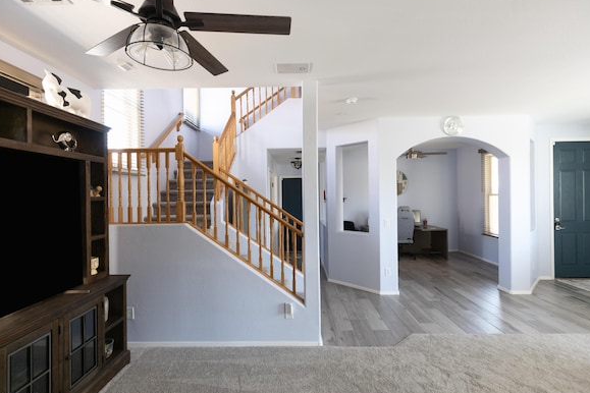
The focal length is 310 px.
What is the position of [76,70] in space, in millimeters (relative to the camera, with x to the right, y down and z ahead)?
(-2024, -1166, 2889)

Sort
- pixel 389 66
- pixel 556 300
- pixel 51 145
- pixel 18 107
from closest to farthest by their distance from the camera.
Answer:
pixel 18 107 < pixel 51 145 < pixel 389 66 < pixel 556 300

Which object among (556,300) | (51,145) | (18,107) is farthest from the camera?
(556,300)

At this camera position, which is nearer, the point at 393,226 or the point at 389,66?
the point at 389,66

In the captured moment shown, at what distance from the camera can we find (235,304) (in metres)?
3.08

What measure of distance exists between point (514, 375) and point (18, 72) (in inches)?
182

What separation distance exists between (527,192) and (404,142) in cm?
197

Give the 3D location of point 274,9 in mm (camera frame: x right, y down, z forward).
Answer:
(-130, -1183, 1986)

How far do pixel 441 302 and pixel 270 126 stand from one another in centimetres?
383

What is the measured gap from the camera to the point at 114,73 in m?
2.96

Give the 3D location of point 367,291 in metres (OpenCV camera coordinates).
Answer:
(1.12, 1.48, 4.78)

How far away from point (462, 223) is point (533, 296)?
11.2ft

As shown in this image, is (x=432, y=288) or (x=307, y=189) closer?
(x=307, y=189)

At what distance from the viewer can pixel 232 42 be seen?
2.38 meters

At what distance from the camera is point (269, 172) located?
19.9ft

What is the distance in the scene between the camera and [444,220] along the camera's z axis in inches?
313

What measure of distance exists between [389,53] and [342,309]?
121 inches

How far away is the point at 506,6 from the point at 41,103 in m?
3.02

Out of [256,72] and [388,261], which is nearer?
[256,72]

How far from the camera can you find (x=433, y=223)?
795 cm

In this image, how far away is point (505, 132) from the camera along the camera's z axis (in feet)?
15.2

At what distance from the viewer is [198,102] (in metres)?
6.99

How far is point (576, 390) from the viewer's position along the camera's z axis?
2301mm
